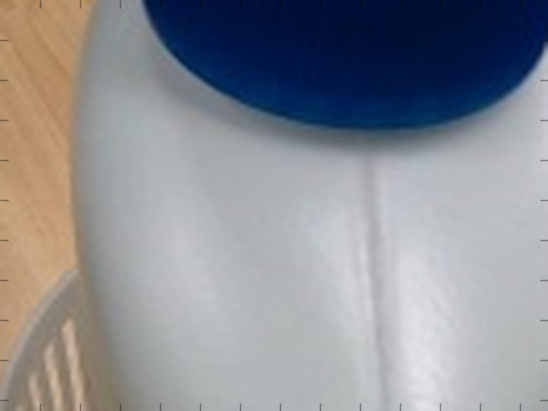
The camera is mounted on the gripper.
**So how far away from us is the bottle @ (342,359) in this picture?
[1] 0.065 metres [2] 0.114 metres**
1

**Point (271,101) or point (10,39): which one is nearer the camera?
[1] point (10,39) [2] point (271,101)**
2

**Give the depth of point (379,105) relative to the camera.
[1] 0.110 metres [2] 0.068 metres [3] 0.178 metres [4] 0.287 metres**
2

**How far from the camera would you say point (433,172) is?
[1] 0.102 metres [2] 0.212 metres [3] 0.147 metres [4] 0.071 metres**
4

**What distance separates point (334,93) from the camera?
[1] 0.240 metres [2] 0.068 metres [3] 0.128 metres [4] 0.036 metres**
2

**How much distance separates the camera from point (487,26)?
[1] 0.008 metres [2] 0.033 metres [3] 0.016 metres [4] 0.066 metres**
4

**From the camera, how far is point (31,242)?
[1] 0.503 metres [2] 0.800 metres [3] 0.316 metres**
3

